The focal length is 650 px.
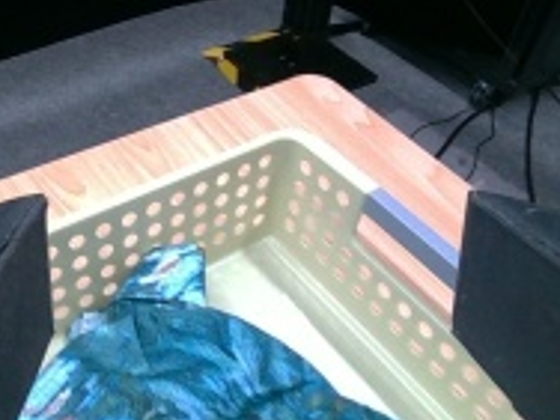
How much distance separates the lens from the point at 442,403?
356 millimetres

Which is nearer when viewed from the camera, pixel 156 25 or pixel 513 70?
pixel 513 70

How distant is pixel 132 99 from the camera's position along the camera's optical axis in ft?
4.984

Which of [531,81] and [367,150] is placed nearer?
[367,150]

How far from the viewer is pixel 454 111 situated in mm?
1747

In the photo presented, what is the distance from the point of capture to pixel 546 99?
1.829 meters

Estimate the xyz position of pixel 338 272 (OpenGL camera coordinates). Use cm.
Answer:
(3.3, -3.7, -39.1)

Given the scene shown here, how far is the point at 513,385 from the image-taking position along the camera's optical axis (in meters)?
0.093

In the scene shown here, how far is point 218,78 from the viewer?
1631mm

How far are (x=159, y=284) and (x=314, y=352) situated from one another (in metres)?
0.104

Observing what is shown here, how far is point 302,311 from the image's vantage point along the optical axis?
0.391 meters

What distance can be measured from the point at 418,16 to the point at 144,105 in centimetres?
72.9

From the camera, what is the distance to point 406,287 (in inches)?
13.90

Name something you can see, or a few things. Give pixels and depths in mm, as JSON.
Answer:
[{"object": "basket wall", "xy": [189, 230], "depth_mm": 367}, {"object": "cloth", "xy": [204, 415], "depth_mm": 273}]

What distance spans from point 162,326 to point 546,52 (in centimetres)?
152.9

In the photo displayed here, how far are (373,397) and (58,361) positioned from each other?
16.9cm

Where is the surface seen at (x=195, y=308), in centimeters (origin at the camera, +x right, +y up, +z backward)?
(-4.1, -4.6, -30.5)

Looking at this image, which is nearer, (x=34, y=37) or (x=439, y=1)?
(x=34, y=37)
